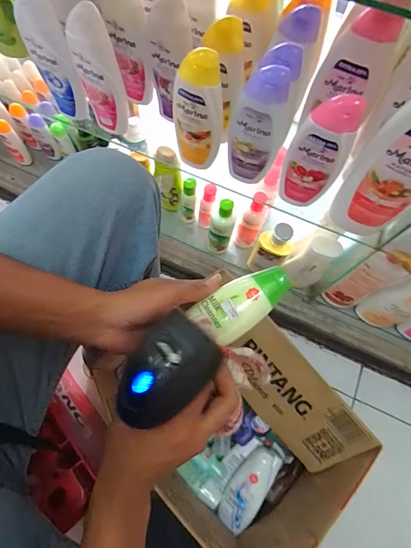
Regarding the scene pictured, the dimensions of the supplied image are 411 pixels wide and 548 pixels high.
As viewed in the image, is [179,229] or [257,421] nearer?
[257,421]

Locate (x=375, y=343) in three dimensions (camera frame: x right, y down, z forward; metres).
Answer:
(0.353, 0.144, 0.685)

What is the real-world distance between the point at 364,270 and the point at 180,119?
38.0cm

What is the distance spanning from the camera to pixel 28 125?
2.285 feet

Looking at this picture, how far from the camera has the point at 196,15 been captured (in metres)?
0.427

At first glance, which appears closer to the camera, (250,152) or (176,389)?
(176,389)

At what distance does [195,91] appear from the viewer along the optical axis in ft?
1.177

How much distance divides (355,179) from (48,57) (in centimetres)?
42.3

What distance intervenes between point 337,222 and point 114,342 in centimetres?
33.9

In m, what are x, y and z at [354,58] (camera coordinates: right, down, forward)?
(0.167, -0.243, 0.359)

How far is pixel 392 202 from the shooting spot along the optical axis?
15.10 inches

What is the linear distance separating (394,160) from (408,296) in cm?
29.1

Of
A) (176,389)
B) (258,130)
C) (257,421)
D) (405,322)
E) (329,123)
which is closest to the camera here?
(176,389)

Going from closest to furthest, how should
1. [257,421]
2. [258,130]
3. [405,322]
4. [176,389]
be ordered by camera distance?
[176,389] < [258,130] < [257,421] < [405,322]

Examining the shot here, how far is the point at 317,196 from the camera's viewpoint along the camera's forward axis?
445mm

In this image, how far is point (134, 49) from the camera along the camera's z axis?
0.434m

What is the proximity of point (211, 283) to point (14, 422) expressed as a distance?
27.0cm

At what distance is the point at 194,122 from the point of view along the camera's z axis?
400 millimetres

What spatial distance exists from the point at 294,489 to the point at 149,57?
2.228ft

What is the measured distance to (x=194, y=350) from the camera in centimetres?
25.7

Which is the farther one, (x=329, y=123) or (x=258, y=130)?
(x=258, y=130)

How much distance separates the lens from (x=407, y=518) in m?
0.705

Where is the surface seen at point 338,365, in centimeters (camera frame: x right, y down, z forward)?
(30.2, 20.8, 75.0)
